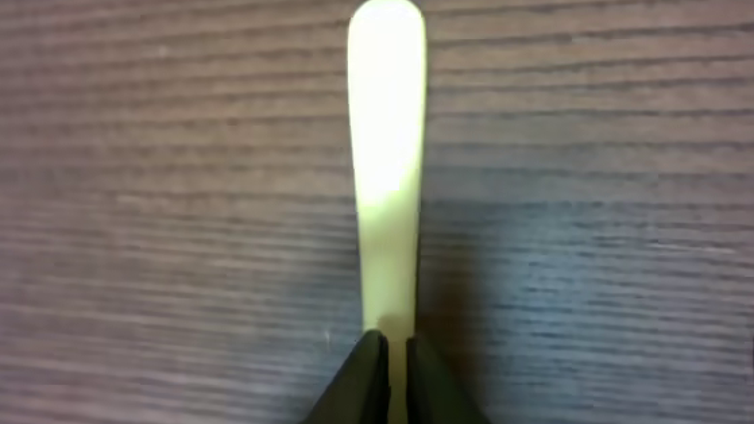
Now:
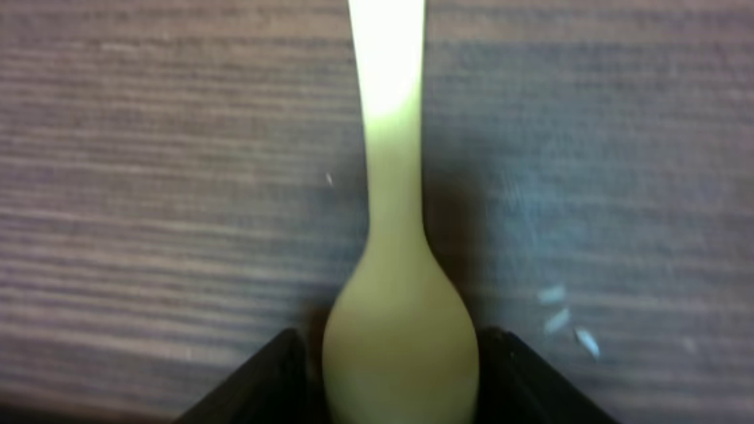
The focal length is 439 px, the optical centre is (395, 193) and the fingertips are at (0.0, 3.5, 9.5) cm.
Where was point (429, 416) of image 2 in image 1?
out of view
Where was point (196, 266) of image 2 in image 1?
[192, 422]
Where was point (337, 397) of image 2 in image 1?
out of view
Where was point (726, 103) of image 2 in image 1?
[703, 259]
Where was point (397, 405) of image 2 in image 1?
out of view
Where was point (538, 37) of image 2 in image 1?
[524, 196]
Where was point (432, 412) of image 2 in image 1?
out of view
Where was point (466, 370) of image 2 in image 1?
out of view
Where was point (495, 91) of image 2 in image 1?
[484, 246]
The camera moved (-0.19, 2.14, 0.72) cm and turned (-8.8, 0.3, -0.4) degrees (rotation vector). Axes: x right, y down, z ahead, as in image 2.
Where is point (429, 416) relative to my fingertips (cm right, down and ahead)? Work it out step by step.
In image 1: out of view, so can't triangulate
Depth by eye ≈ 8.2 cm
Right of the camera = (x - centre x) × depth / focal length = (429 - 395) × 8.2 / 439 = 0.6 cm
Down from the camera = (y - centre y) × depth / focal length = (416 - 193) × 8.2 / 439 = 4.2 cm
From the fingertips = (right, down, depth) - fingertips = (0.6, 4.2, 8.2) - (0.0, 3.5, 9.5) = (0.6, 0.7, -1.3) cm
Between the fingers? yes
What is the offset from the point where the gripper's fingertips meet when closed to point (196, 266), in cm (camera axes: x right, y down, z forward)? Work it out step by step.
In image 1: (192, 422)
Lens distortion: small
Corrected for the turn = (192, 422) rotated by (8.8, -0.3, 0.4) degrees = (201, 341)
Disparity in y = 341 - 266 = 75 px
Pixels from centre = 341 - 193 = 148 px
Depth = (focal length × move down - pixels from centre × move ahead) / disparity = (439 × 2.14 - 148 × 0.72) / 75 = (939.46 - 106.56) / 75 = 832.9 / 75 = 11.1 cm
Right of the camera = (x - centre x) × depth / focal length = (196 - 395) × 11.1 / 439 = -5.0 cm
Down from the camera = (y - centre y) × depth / focal length = (266 - 193) × 11.1 / 439 = 1.8 cm
From the fingertips = (right, down, depth) - fingertips = (-5.0, 1.8, 11.1) - (0.0, 3.5, 9.5) = (-5.0, -1.7, 1.6) cm
Between the fingers? no
